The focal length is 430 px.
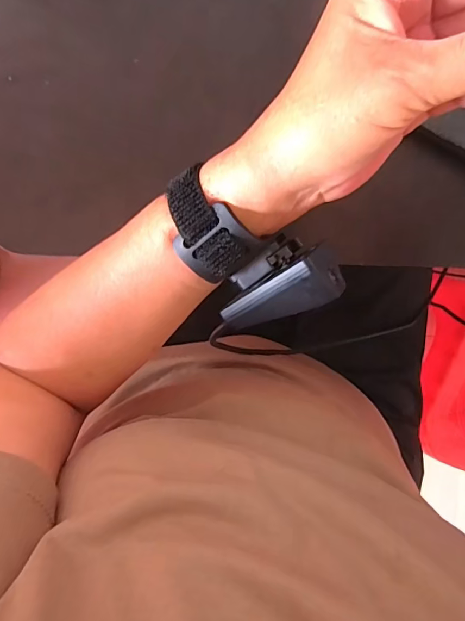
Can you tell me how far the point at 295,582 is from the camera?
0.170 metres

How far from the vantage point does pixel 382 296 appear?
17.52 inches

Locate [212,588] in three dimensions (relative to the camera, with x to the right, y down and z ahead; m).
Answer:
(-0.007, 0.104, 0.161)

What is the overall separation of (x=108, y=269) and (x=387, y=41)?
16.4 centimetres

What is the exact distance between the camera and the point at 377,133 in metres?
0.170

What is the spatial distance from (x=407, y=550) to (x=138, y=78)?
325 mm

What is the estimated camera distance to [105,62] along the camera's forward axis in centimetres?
29.2

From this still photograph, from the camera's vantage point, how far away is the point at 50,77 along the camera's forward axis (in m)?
0.290

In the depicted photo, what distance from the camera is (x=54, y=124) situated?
0.296 meters

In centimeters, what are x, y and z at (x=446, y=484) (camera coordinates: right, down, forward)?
(58.2, 47.4, 116.6)

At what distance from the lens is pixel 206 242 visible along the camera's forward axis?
207 mm

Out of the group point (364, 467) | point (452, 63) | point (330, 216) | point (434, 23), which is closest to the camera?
point (452, 63)

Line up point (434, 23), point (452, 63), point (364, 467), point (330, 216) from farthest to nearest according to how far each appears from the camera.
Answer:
point (330, 216)
point (364, 467)
point (434, 23)
point (452, 63)

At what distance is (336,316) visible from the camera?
462mm

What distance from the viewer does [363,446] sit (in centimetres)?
31.3

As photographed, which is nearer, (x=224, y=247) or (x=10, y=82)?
(x=224, y=247)

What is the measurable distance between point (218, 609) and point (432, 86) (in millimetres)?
208

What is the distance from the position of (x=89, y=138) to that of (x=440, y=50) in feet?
0.752

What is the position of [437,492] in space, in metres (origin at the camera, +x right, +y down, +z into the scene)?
(0.564, 0.500, 1.177)

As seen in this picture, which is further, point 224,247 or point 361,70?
point 224,247

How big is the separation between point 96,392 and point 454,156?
0.285 metres

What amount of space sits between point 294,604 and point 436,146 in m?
0.281

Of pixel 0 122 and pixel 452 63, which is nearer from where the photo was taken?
pixel 452 63
